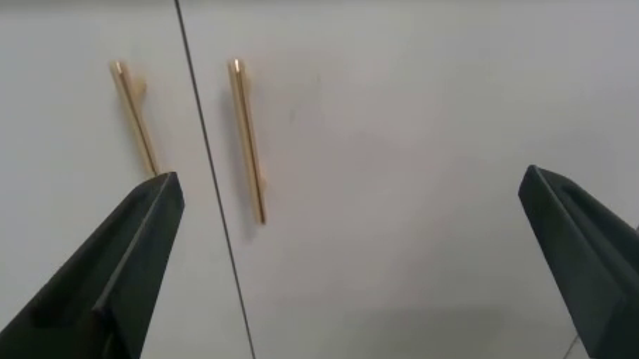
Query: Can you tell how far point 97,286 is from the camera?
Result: 8.6 centimeters
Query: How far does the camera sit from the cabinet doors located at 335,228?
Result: 40.4 centimeters
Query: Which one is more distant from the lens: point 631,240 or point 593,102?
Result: point 593,102
